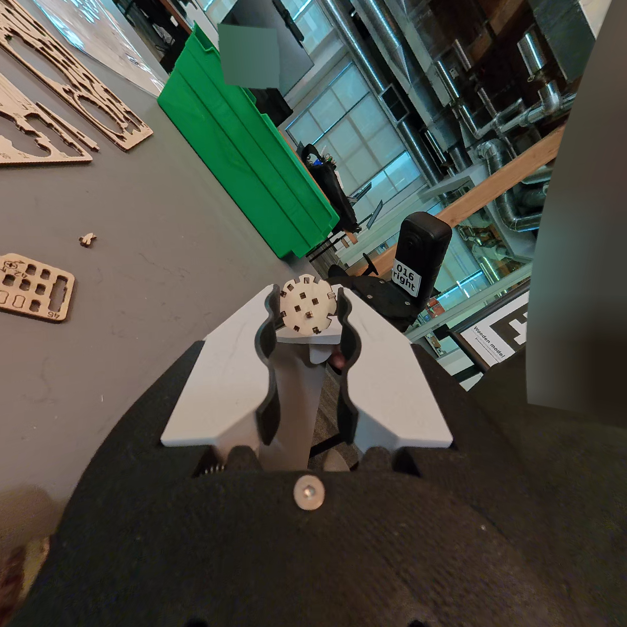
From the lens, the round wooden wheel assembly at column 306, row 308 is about 144 millimeters away.
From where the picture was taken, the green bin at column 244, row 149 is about 352 millimeters away.
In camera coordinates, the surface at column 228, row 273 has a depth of 252 millimeters.
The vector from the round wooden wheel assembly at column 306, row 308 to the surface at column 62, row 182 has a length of 161 millimeters.
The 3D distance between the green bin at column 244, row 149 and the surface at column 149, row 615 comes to 416 millimeters.
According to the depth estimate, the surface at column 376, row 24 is 3853 millimeters from the camera.
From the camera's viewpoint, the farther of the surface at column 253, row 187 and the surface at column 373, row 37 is the surface at column 373, row 37.
